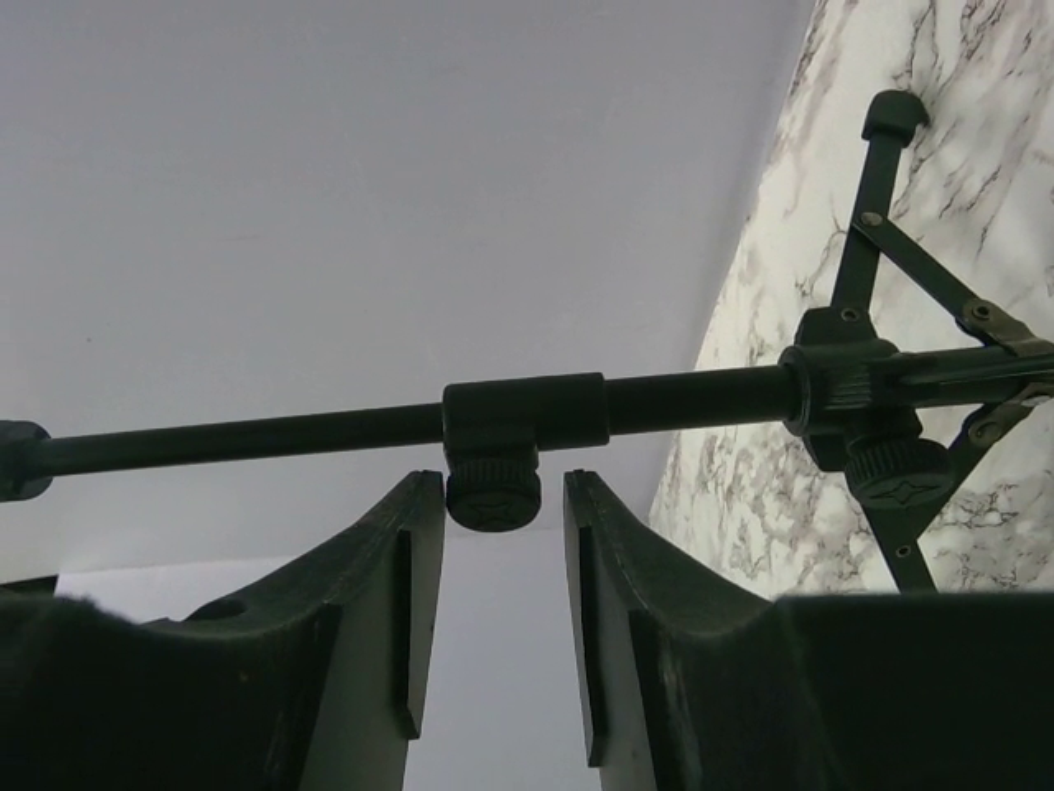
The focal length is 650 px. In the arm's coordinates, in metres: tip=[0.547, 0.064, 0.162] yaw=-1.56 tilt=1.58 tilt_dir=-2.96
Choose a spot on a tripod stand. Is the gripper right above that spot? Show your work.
Tripod stand: at (850, 394)
Going straight down, the gripper lands at: (505, 484)
Error right in the image ≈ -0.006 m, after correcting for the viewing angle (in raw pixels, the point is right of the landing spot)
Error up in the image ≈ -0.016 m, after correcting for the viewing angle (in raw pixels, the point is above the landing spot)
Image right, in the arm's axes = (cos(yaw), sin(yaw)) = (cos(-1.56), sin(-1.56)) = (0.011, -1.000)
Image up, in the arm's axes = (-sin(yaw), cos(yaw)) = (1.000, 0.011)
Move = error right × image right + error up × image up = -0.006 × (0.011, -1.000) + (-0.016) × (1.000, 0.011) = (-0.016, 0.006) m
New position = tip + move = (0.547, 0.064) + (-0.016, 0.006) = (0.531, 0.070) m
Length of the move = √((-0.016)² + 0.006²) = 0.017 m
Lined up (within 0.02 m)? 0.017 < 0.02, so yes
